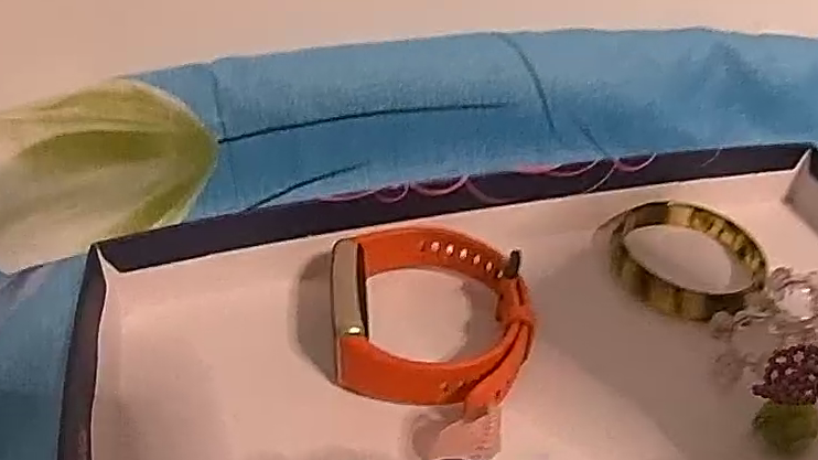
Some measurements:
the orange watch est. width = 5.8 centimeters
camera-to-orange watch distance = 18.5 centimeters
